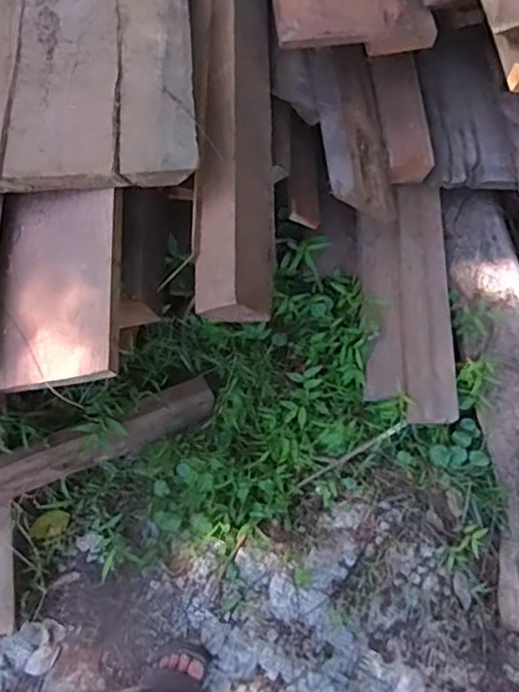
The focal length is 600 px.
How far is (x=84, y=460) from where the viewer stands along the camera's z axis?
1.224 meters

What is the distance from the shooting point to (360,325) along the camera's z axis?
1.404m

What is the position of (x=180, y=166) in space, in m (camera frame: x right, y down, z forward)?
(-0.131, -0.295, 0.958)

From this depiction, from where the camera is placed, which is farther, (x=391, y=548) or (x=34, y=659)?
(x=391, y=548)

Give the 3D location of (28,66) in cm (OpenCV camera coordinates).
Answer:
(-40.7, -49.4, 99.7)

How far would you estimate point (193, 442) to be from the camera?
4.387 ft

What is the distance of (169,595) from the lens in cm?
123.4

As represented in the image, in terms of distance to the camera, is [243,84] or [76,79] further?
[243,84]

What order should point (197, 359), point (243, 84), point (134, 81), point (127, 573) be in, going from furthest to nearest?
point (197, 359) → point (127, 573) → point (243, 84) → point (134, 81)

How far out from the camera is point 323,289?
147.5 cm

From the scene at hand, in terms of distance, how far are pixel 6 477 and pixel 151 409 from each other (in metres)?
0.328

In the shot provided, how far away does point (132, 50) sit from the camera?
102.0cm

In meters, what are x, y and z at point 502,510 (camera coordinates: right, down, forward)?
(0.497, 0.337, 1.306)

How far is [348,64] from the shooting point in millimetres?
1364

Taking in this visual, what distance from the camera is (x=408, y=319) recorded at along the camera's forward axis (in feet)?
4.587

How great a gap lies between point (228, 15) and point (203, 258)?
538 mm

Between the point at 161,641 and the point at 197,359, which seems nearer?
the point at 161,641

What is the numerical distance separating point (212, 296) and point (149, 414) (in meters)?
0.449

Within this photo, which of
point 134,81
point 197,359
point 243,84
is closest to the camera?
point 134,81

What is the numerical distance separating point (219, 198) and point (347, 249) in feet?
1.759

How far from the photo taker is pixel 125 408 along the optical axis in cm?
127.4

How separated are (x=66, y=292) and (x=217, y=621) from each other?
736mm

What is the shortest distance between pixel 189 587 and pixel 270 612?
0.556 feet
